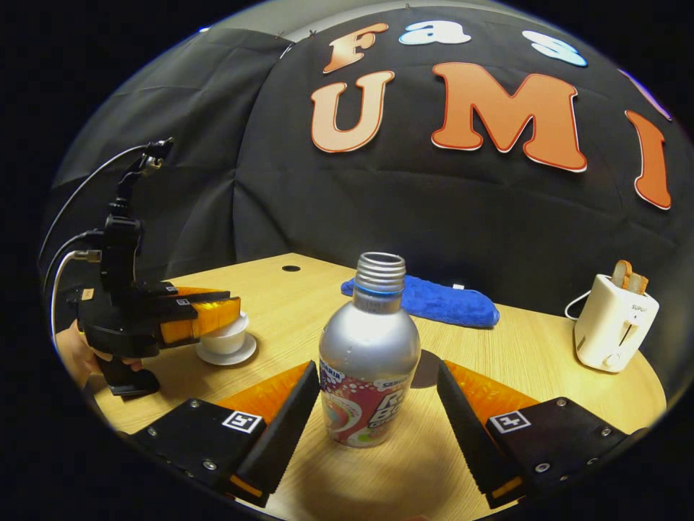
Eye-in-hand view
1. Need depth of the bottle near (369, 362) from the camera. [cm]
9.8
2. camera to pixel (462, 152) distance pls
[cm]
38.6
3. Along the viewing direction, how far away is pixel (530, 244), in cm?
36.8
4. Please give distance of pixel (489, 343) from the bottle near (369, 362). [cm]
32.0
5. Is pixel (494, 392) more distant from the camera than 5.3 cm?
Yes.
